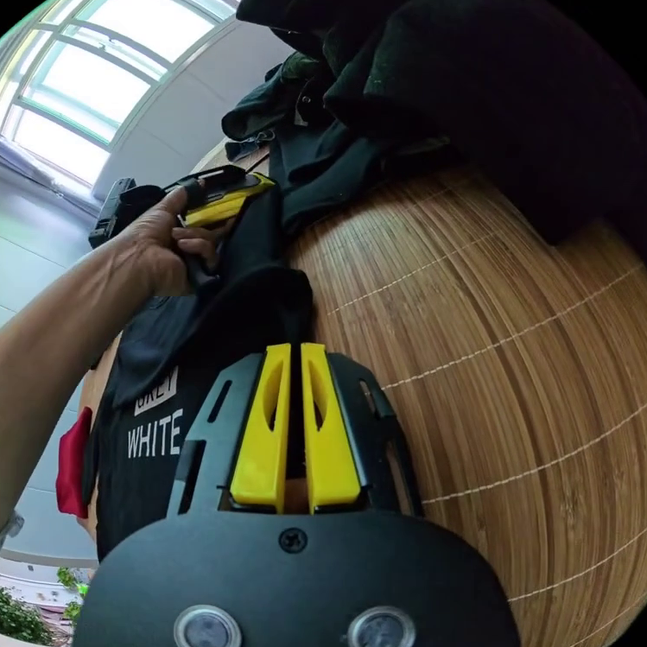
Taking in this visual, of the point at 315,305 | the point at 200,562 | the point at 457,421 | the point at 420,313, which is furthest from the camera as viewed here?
the point at 315,305

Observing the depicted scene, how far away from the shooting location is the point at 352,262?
0.21 meters

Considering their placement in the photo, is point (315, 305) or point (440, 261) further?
point (315, 305)

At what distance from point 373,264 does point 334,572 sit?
200 millimetres

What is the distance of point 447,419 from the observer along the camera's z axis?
12.2cm

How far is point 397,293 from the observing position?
17.7 cm

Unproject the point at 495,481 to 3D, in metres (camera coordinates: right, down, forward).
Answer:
(0.096, 0.079, 0.092)

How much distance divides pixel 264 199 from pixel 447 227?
20.7 cm

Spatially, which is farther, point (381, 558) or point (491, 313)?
point (491, 313)

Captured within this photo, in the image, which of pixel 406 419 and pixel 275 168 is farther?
pixel 275 168

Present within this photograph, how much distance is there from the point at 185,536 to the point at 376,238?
231mm

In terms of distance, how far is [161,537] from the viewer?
0.03 meters

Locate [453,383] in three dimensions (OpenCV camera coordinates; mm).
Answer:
(78, 33, 130)

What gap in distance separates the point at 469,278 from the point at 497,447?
0.355 ft

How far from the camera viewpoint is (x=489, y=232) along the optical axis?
15.5 cm

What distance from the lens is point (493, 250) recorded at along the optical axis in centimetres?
14.8

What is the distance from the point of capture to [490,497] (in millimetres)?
89

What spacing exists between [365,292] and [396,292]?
2.5cm

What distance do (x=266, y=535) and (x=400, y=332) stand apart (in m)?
0.15

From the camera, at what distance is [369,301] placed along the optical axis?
18.7 centimetres

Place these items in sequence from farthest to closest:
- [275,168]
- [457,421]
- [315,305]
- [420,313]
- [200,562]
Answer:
[275,168] → [315,305] → [420,313] → [457,421] → [200,562]

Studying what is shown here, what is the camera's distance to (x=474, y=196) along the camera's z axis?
17.3 cm

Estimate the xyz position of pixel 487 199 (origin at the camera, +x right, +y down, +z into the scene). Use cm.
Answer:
(13.9, -10.7, 16.5)
